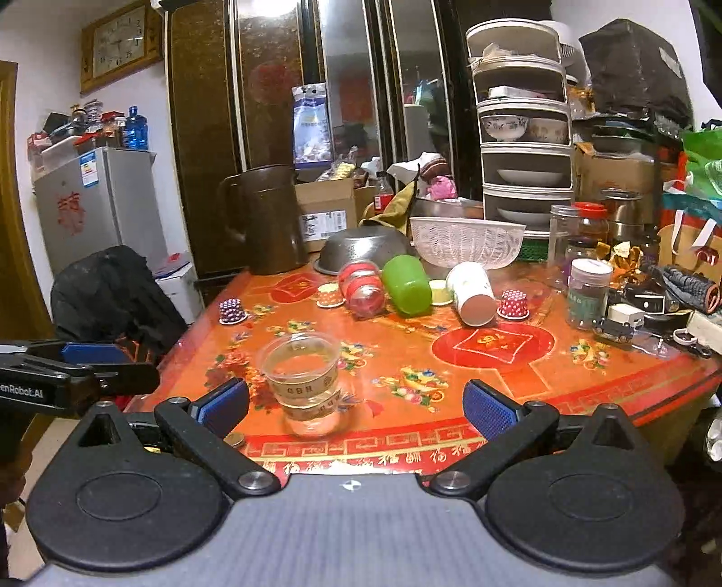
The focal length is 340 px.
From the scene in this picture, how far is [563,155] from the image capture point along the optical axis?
22.20 inches

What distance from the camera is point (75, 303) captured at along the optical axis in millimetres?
880

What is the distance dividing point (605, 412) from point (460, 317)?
0.408 meters

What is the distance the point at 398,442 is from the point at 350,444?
0.135 feet

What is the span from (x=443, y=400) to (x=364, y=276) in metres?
0.238

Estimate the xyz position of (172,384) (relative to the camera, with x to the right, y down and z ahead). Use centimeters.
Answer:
(-23.7, 10.7, 37.8)

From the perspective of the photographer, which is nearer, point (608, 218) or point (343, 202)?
point (608, 218)

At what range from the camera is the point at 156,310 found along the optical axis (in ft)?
3.479

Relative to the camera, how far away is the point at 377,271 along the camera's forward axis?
1.709ft

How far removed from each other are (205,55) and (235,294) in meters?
1.131

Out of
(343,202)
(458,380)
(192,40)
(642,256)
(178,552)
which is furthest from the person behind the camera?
(192,40)

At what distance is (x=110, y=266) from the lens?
1001 millimetres

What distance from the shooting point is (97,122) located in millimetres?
1207

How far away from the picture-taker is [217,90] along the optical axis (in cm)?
109.0

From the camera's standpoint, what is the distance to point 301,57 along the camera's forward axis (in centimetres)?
108.5

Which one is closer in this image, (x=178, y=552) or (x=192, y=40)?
(x=178, y=552)

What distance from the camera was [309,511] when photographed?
0.048m

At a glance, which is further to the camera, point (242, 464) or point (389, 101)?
point (389, 101)

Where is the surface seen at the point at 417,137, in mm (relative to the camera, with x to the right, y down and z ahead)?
(251, -678, 1267)

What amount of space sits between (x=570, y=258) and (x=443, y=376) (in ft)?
1.009

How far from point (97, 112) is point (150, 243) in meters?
0.859

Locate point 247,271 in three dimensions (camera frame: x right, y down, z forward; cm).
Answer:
(-27.6, -7.5, 81.8)

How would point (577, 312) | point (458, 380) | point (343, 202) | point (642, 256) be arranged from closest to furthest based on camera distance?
point (458, 380), point (577, 312), point (642, 256), point (343, 202)
